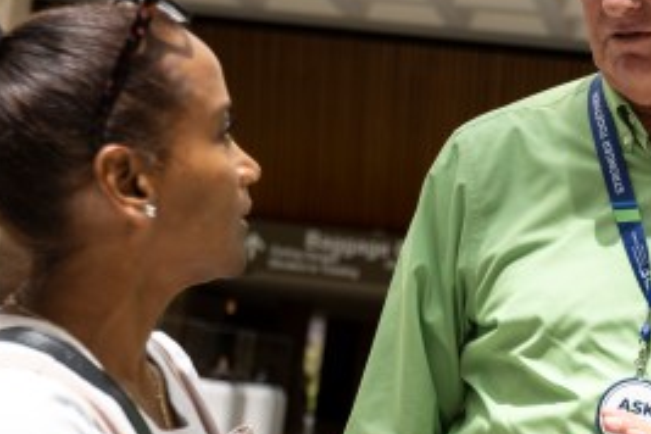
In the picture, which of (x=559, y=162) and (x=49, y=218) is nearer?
(x=49, y=218)

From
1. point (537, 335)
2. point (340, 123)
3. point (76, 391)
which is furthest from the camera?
point (340, 123)

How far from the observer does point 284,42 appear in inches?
1078

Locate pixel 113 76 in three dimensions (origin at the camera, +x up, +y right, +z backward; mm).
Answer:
(154, -233, -1798)

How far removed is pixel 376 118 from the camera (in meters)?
27.8

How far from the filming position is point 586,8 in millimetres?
2630

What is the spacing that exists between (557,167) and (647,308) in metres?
0.32

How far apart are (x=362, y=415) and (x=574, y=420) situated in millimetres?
365

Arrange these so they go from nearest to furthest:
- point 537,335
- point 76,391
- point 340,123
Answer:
1. point 76,391
2. point 537,335
3. point 340,123

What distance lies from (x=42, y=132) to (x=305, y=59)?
25.9 metres

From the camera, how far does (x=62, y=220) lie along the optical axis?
1802 millimetres

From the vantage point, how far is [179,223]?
1.85 m

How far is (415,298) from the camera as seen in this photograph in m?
2.68

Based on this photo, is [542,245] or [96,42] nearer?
[96,42]

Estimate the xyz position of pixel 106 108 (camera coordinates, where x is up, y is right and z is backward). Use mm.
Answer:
(119, -240, -1788)

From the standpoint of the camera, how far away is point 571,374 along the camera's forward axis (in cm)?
250

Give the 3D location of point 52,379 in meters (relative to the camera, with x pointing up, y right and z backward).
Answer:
(-0.16, -0.27, -1.64)

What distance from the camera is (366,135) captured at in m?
28.3

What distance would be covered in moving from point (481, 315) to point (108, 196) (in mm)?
991

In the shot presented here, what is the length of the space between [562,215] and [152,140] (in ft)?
3.37

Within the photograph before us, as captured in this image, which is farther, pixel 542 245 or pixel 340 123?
pixel 340 123

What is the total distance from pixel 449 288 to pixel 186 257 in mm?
887

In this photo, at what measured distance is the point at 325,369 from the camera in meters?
43.2
